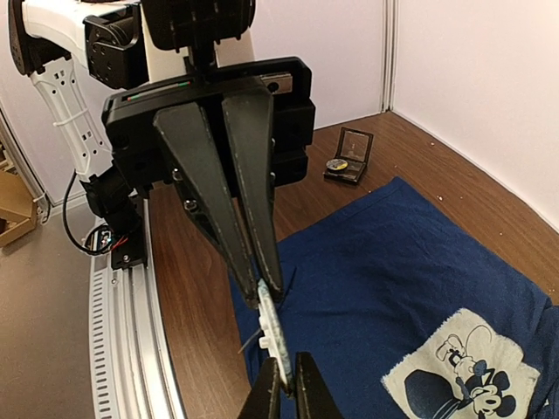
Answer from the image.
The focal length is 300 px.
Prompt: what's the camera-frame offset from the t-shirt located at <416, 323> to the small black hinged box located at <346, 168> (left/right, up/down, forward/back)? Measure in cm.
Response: left by 4.6, up by 23.2, forward by 24.9

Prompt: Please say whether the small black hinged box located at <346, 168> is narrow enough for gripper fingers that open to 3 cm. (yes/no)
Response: No

